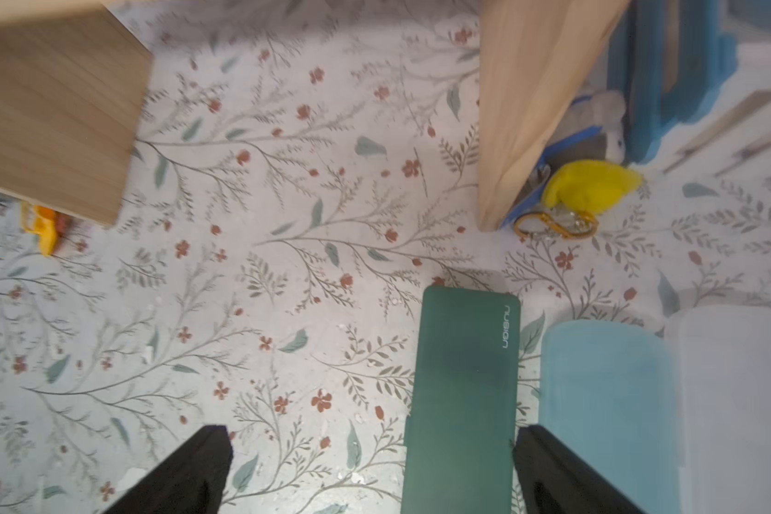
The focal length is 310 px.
Give the distance from the end effector fingertips to the dark green pencil case @ (460, 380). In centimeters, please. Leave out the unit.
13.1

